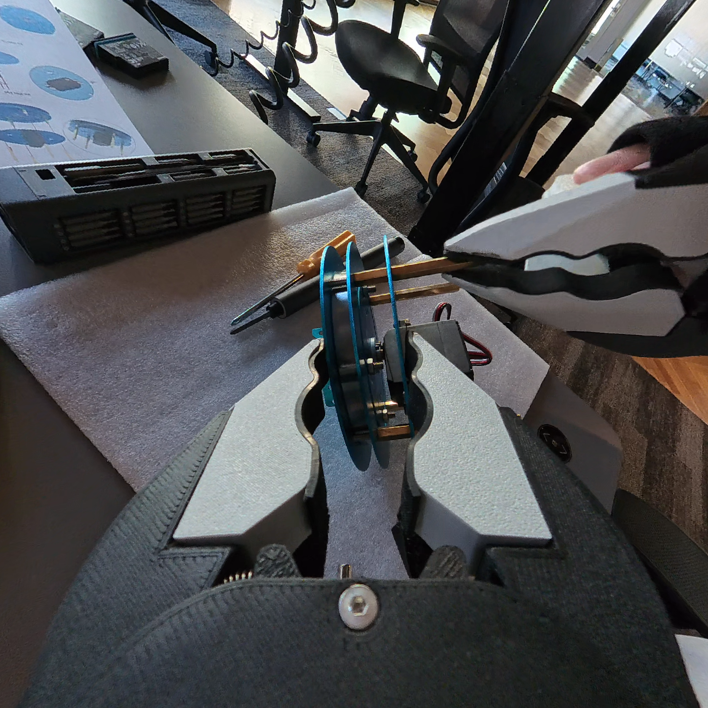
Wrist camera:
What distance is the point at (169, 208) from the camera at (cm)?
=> 24.7 centimeters
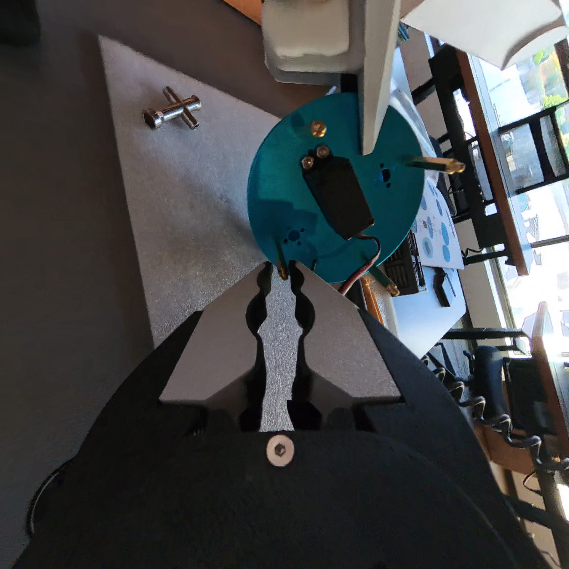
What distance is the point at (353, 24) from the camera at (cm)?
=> 10.7 centimeters
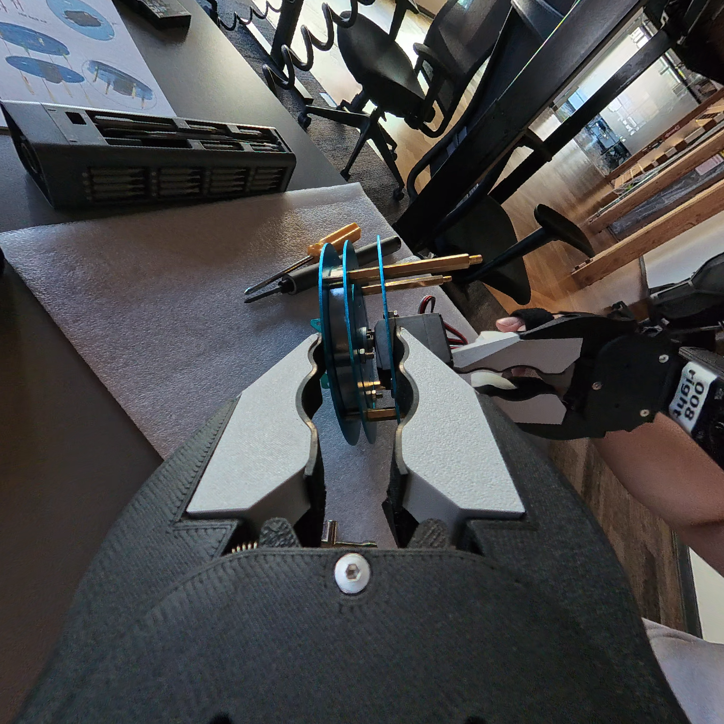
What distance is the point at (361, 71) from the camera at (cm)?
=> 128.0 centimeters
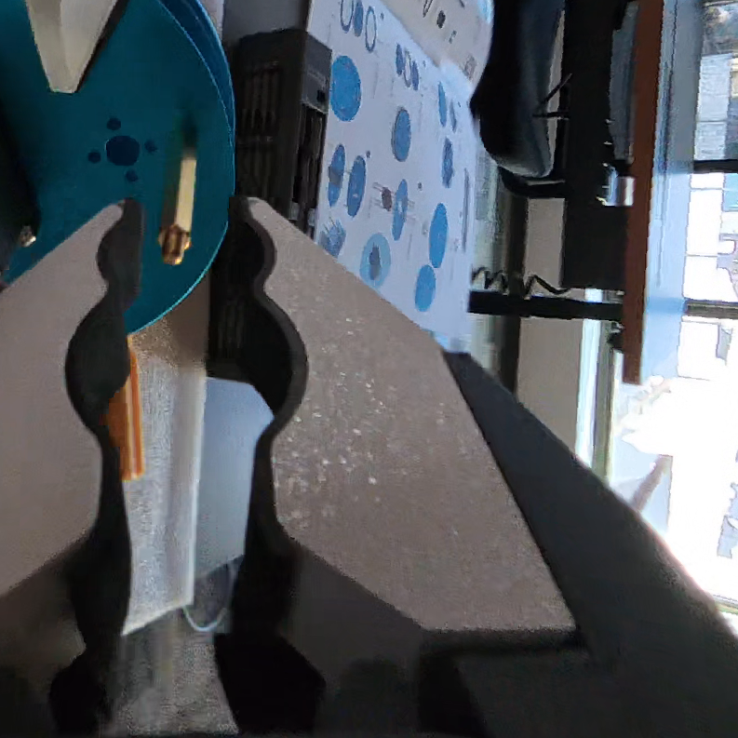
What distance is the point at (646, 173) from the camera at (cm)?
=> 126.1 centimeters
